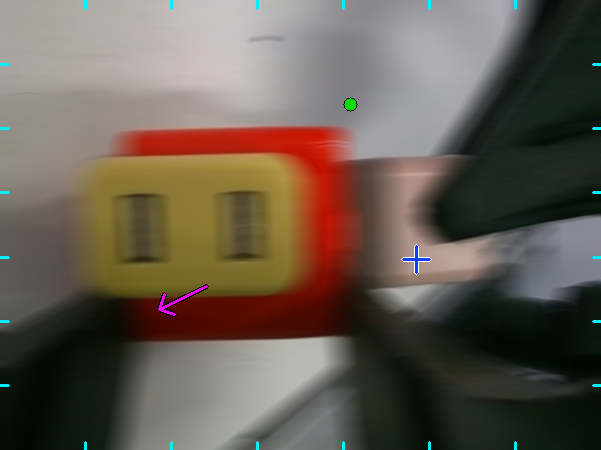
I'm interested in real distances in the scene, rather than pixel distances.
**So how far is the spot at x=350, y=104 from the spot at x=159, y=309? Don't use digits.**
one hundred ninety-eight millimetres

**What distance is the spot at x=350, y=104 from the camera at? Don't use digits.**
two hundred eighty-seven millimetres

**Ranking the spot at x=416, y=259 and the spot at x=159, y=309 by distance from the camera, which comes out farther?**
the spot at x=416, y=259

